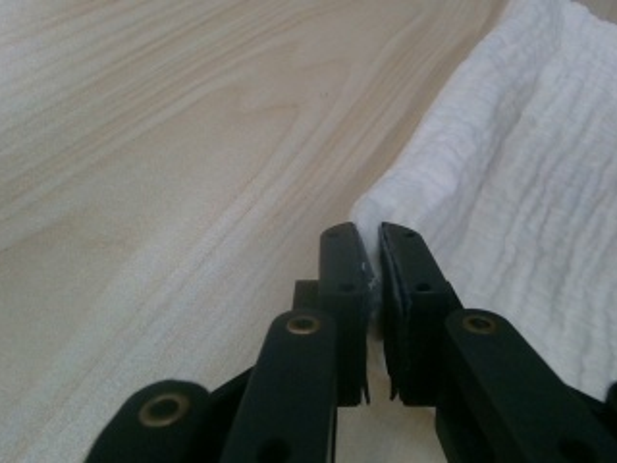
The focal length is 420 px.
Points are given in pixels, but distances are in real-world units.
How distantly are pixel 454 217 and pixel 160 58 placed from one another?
0.401 ft

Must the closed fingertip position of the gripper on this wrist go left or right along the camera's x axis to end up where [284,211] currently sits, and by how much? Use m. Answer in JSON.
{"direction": "left", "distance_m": 0.023}

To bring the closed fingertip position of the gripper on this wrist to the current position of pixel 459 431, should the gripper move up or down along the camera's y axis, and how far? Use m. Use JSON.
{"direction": "down", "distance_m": 0.025}

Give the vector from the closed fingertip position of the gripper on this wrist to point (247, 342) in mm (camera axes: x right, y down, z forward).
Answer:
(-32, 23, 5)

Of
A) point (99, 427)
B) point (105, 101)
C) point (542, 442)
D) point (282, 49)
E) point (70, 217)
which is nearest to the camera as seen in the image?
point (542, 442)

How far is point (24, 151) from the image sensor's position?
128 mm

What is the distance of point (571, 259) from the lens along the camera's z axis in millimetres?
159

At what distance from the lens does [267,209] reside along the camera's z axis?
139 mm

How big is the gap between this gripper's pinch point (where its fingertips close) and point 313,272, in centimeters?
2.4

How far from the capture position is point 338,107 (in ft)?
0.560

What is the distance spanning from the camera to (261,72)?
16.9 centimetres

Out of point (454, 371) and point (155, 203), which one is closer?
point (454, 371)

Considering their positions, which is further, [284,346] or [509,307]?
[509,307]

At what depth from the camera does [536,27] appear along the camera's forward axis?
0.228 meters

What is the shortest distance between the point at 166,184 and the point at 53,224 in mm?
33

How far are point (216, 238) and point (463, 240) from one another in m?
0.084

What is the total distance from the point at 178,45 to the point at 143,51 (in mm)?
13

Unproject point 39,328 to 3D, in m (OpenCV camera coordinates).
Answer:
(-0.067, 0.024, 0.107)

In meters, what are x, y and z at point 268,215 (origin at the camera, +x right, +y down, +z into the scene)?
(-0.013, -0.005, 0.138)

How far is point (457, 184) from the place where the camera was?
14.8cm

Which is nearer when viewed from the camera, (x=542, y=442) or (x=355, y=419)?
(x=542, y=442)

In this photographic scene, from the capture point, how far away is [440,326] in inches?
2.94

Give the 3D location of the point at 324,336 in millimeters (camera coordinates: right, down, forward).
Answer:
(3, 17, 68)

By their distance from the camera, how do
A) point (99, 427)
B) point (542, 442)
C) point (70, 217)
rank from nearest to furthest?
point (542, 442)
point (99, 427)
point (70, 217)

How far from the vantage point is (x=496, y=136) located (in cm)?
17.8

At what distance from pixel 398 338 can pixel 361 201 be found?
0.056m

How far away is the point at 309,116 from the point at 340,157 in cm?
2.1
